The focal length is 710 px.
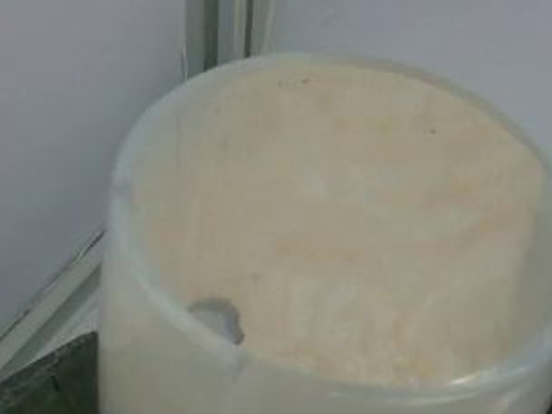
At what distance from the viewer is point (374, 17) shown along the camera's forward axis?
1.191 feet

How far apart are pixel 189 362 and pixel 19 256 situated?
0.26 meters

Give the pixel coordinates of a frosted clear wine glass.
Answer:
[342, 318]

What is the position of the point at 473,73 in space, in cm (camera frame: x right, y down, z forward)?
(9.9, -6.6, 35.5)

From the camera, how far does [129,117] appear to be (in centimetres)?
36.3

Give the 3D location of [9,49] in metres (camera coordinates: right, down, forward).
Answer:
(-0.097, -0.057, 0.269)

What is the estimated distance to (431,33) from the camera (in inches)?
13.91

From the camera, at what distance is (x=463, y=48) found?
1.148 ft

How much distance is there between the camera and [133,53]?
346mm

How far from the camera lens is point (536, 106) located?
0.35 metres

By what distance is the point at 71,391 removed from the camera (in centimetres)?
12.8

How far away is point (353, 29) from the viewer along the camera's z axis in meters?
0.37
